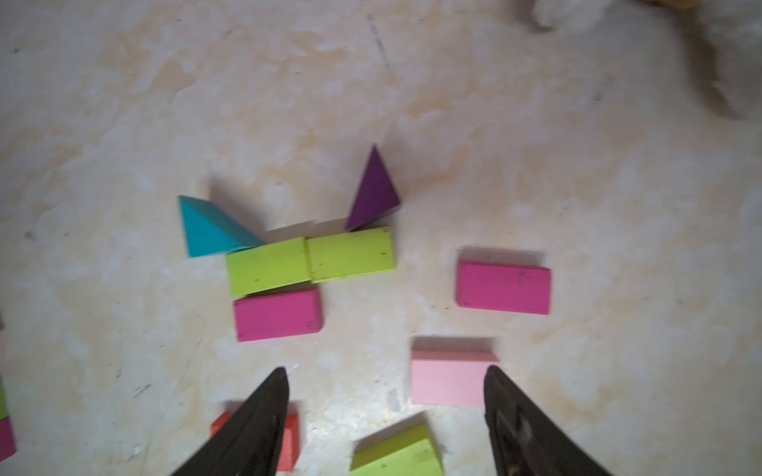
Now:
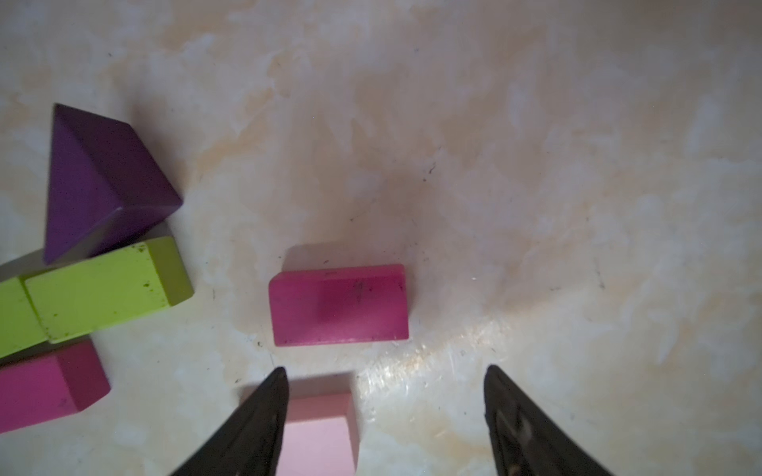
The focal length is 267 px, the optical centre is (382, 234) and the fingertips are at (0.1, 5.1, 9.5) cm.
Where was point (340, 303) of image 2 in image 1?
[507, 284]
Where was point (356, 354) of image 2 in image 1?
[500, 325]
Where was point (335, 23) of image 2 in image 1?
[516, 113]
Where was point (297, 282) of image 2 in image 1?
[481, 266]
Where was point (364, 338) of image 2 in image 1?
[520, 309]
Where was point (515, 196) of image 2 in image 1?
[621, 232]
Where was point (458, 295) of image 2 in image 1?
[577, 293]
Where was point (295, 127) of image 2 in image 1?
[481, 170]
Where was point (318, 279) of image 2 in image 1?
[495, 266]
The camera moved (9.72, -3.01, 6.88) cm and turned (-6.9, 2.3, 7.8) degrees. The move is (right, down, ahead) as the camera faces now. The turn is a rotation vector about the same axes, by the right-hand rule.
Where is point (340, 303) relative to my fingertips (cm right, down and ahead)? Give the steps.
Same point in image 1: (507, 284)
Lens distortion: small
Without the rotation = (507, 284) rotated by (6.9, -2.3, -7.8) degrees = (496, 235)
Disparity in x = 496 - 340 = 156 px
Pixels from centre = 496 - 382 = 114 px
Depth = (focal length * move right - pixels from centre * move ahead) / disparity = (267 * 9.72 - 114 * 6.88) / 156 = (2595.24 - 784.32) / 156 = 1810.92 / 156 = 11.6 cm
Right of the camera ≈ -1.9 cm
Down from the camera ≈ 2.8 cm
From the fingertips = (right, down, depth) - fingertips = (-1.9, 2.8, 11.6) - (0.1, 5.1, 9.5) = (-2.0, -2.3, 2.1) cm
Between the fingers? no
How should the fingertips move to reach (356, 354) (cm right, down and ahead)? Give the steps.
Same point in image 1: (500, 325)
Lens distortion: small
Without the rotation = (500, 325) rotated by (6.9, -2.3, -7.8) degrees = (493, 274)
Disparity in x = 493 - 356 = 137 px
Pixels from centre = 493 - 382 = 111 px
Depth = (focal length * move right - pixels from centre * move ahead) / disparity = (267 * 9.72 - 111 * 6.88) / 137 = (2595.24 - 763.68) / 137 = 1831.56 / 137 = 13.4 cm
Right of the camera ≈ -1.3 cm
Down from the camera ≈ 5.6 cm
From the fingertips = (right, down, depth) - fingertips = (-1.3, 5.6, 13.4) - (0.1, 5.1, 9.5) = (-1.4, 0.5, 3.9) cm
Between the fingers? no
